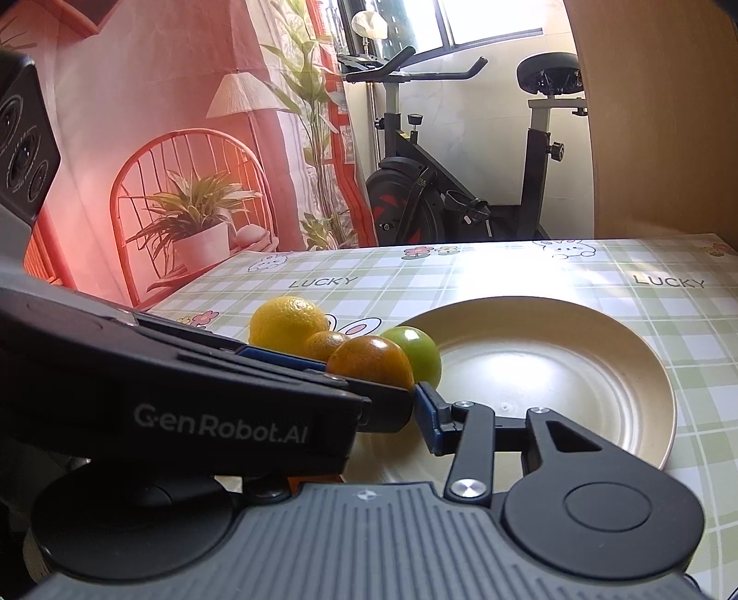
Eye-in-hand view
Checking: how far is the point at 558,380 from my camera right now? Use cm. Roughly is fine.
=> about 18 cm
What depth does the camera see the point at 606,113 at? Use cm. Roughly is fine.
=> about 37 cm
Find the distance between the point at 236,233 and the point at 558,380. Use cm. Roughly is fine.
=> about 73 cm
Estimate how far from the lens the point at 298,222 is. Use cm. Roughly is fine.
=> about 93 cm
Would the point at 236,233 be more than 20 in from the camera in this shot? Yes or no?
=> yes
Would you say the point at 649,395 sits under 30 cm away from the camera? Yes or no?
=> yes
